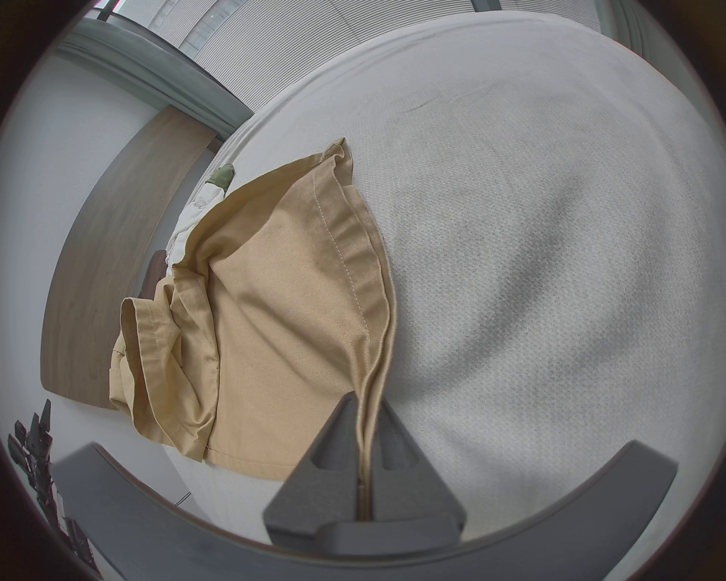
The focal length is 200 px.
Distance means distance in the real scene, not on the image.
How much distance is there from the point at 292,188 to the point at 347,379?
0.432 feet

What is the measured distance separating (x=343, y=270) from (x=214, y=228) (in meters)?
0.147

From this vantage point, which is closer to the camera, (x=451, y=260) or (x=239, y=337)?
(x=451, y=260)

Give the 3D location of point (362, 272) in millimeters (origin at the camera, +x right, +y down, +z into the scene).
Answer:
(0, -9, 91)

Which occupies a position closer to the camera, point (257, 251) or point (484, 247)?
point (484, 247)

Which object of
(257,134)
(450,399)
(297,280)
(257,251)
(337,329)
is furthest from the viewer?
(257,134)

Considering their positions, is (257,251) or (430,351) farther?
(257,251)

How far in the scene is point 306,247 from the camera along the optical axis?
113 mm

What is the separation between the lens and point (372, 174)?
12.1 centimetres

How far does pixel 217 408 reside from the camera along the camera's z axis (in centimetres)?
13.5

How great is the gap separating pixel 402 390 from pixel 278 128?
45.7 centimetres

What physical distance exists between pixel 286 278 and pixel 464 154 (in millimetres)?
127

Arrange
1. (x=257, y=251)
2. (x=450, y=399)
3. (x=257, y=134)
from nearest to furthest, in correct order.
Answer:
(x=450, y=399) → (x=257, y=251) → (x=257, y=134)

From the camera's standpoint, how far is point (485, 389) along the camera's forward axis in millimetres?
61

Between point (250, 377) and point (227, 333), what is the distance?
0.052 meters

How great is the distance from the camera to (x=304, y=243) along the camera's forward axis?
4.55 inches

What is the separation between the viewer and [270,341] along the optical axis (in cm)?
11.4

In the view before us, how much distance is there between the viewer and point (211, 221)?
0.475 feet

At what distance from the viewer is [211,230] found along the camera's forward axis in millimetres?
150

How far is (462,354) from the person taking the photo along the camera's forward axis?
68 mm

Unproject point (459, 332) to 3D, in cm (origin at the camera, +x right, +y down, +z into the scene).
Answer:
(3.8, 1.6, 7.1)

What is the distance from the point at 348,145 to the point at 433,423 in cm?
20.3

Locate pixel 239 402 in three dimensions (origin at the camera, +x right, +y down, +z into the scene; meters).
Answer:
(-0.093, 0.084, 0.121)
